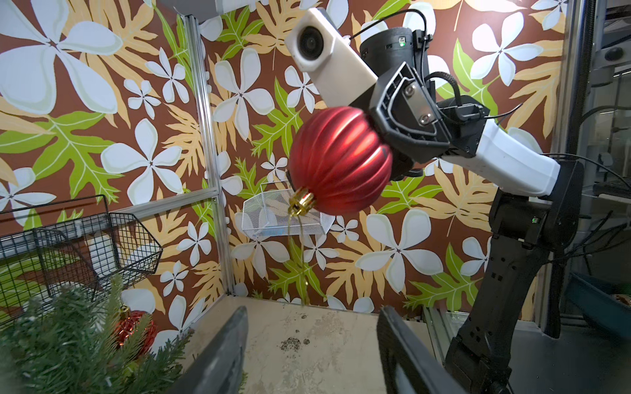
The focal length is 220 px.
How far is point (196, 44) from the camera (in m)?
0.76
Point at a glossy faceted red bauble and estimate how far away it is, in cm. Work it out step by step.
Position in the image: (340, 158)
Opposite edges: (303, 125), (377, 198)
Size in pixels = sqrt((377 - 303)^2 + (198 - 125)^2) = 104 px
Real size ≈ 5.1 cm
Depth = focal length * real size / size in pixels = 220 * 5.1 / 104 = 10.8 cm
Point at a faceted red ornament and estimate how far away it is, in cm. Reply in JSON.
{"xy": [130, 317], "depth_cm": 27.2}
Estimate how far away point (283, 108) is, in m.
0.72
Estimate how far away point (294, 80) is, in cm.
68.8
